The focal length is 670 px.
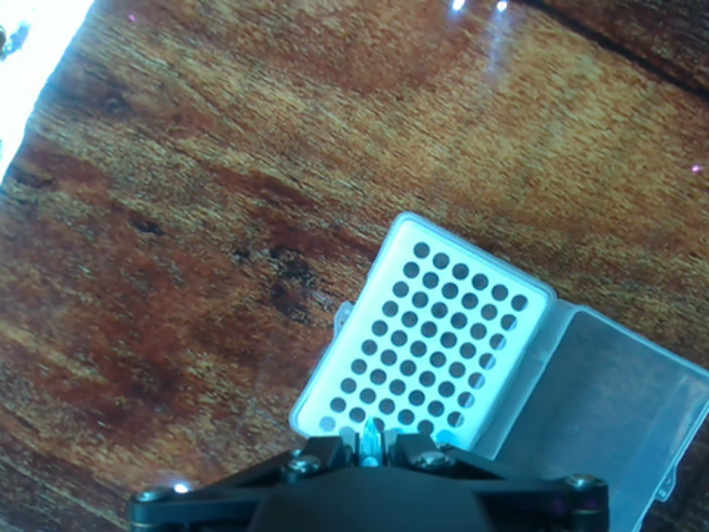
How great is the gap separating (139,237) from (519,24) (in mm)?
243

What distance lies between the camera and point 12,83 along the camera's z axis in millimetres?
387

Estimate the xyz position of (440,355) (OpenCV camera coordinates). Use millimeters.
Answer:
(41, 43, 317)

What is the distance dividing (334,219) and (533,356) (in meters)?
0.133

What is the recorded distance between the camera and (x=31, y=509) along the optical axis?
0.397m

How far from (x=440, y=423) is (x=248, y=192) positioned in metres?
0.166

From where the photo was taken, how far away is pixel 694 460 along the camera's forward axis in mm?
365

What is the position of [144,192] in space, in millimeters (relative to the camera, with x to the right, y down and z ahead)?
(-119, -41, 383)

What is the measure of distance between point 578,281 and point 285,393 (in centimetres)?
17.6

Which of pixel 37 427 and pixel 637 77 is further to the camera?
pixel 37 427

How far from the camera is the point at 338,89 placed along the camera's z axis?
1.220 feet

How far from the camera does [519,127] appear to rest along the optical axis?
364 mm

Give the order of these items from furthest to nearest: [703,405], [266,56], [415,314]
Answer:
[266,56]
[703,405]
[415,314]

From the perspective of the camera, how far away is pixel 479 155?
36.7 cm

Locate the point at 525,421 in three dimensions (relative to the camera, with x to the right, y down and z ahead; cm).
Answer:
(9.4, 8.6, 36.5)

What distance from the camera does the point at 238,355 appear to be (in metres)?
0.383

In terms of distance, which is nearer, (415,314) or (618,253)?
(415,314)

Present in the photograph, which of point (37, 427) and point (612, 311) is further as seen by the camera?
point (37, 427)

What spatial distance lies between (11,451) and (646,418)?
0.359 meters

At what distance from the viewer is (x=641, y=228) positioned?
0.361 m

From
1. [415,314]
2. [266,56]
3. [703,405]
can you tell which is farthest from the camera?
[266,56]

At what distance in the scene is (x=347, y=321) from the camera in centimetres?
32.3

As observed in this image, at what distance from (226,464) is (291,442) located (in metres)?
0.040
